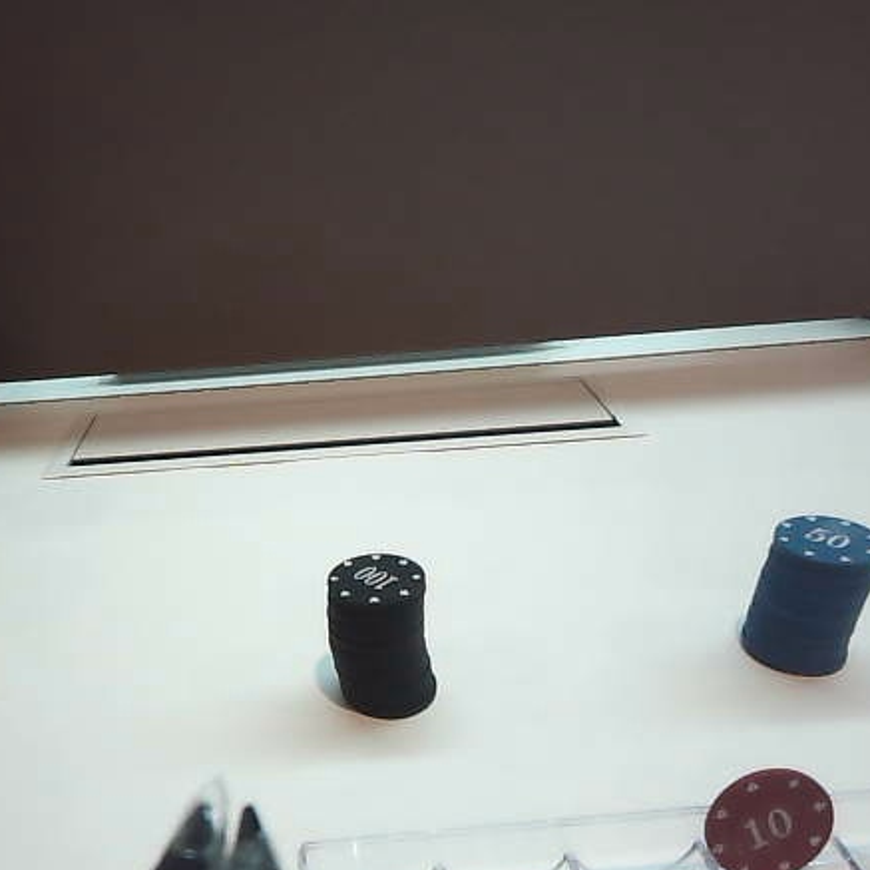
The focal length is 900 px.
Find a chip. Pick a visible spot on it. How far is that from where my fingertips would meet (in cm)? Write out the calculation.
Where the fingertips would meet: at (221, 842), depth ≈ 9.5 cm
Chip: at (767, 825), depth ≈ 26.4 cm
Ahead = object depth − fingertip depth = 26.4 − 9.5 = 16.9 cm
Right of the fingertips ≈ 14.2 cm
Down from the fingertips ≈ 6.3 cm
Distance = √(ahead² + right² + down²) = √(16.9² + 14.2² + 6.3²) = 23.0 cm
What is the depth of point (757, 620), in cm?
36.7
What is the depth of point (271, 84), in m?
0.62
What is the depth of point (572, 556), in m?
0.46
